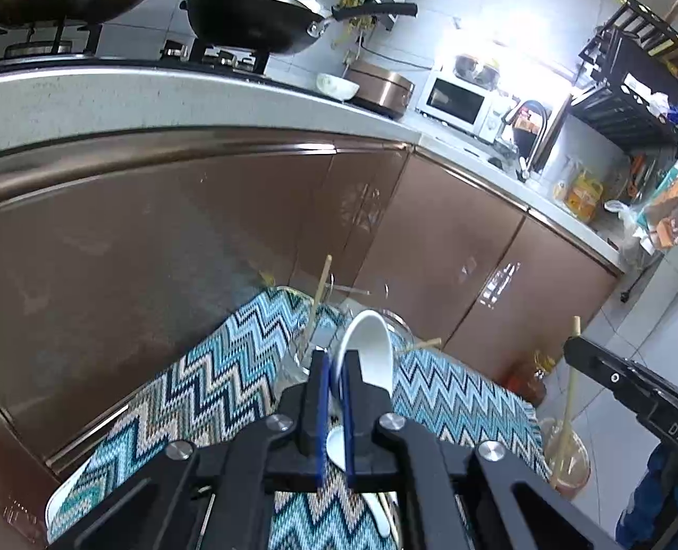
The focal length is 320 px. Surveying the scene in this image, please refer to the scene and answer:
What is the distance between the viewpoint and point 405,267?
1.196 m

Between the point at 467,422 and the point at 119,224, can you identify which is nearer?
the point at 119,224

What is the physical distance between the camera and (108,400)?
0.973 ft

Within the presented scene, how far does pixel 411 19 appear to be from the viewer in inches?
49.65

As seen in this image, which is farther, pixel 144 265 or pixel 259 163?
pixel 259 163

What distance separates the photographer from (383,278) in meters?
1.255

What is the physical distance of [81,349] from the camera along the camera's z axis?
23.6 centimetres

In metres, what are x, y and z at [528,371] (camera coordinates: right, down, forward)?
(0.711, 0.360, 1.022)

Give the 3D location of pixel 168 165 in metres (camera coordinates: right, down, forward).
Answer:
(-0.149, -0.096, 0.243)

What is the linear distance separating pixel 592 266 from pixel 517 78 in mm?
1004

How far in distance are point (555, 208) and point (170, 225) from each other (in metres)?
1.077

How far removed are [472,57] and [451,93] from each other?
23.0 cm

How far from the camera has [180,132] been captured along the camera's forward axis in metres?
0.233

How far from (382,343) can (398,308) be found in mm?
1168

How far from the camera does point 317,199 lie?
0.576 meters

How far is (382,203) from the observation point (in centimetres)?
104.7

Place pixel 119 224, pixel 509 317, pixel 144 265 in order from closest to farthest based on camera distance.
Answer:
pixel 119 224
pixel 144 265
pixel 509 317

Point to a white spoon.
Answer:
[337,447]
